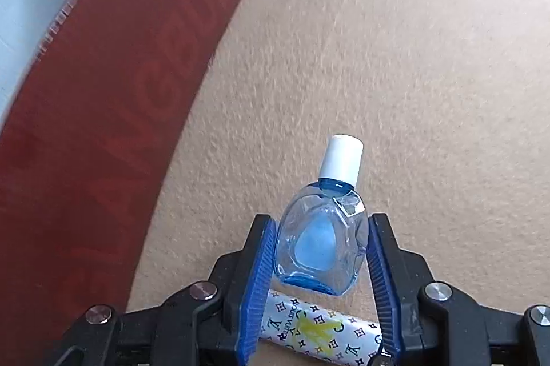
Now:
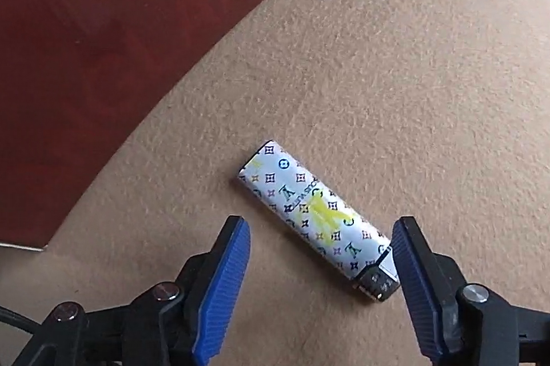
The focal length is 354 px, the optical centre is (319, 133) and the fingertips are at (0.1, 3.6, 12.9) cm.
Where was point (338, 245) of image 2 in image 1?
[338, 351]
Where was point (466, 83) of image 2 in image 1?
[406, 134]
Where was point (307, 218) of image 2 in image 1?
[302, 339]
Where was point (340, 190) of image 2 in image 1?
[320, 303]
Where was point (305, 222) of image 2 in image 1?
[301, 343]
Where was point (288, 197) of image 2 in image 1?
[277, 327]
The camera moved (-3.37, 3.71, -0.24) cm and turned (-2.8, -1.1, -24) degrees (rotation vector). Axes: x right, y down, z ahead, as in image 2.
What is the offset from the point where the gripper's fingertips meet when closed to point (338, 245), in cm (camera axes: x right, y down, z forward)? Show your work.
In image 1: (338, 351)
Lens distortion: too large to triangulate
Estimated depth ≈ 13.5 cm
Right of the camera = (x - centre x) · depth / focal length = (338 - 319) · 13.5 / 354 = 0.7 cm
Down from the camera = (y - centre y) · depth / focal length = (245 - 133) · 13.5 / 354 = 4.3 cm
From the fingertips = (right, down, depth) - fingertips = (0.7, 4.3, 13.5) - (0.1, 3.6, 12.9) = (0.6, 0.7, 0.6) cm
Between the fingers? yes
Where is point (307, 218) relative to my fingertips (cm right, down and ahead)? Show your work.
In image 1: (302, 339)
Lens distortion: too large to triangulate
Estimated depth ≈ 13.8 cm
Right of the camera = (x - centre x) · depth / focal length = (307 - 319) · 13.8 / 354 = -0.5 cm
Down from the camera = (y - centre y) · depth / focal length = (218 - 133) · 13.8 / 354 = 3.3 cm
From the fingertips = (right, down, depth) - fingertips = (-0.5, 3.3, 13.8) - (0.1, 3.6, 12.9) = (-0.6, -0.3, 0.9) cm
Between the fingers? maybe
